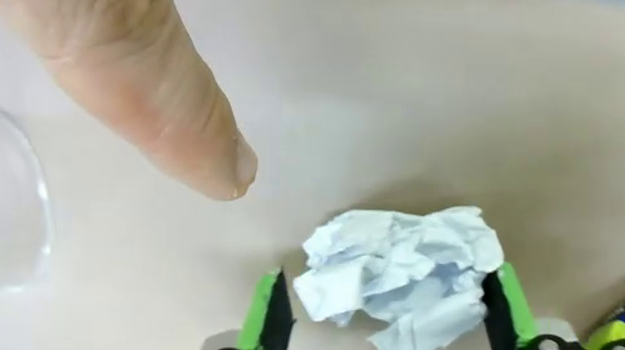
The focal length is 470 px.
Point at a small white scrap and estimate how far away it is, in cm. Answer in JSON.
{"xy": [409, 269], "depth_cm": 12.7}
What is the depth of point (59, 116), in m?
0.155
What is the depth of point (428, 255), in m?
0.129
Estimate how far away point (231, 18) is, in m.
0.142
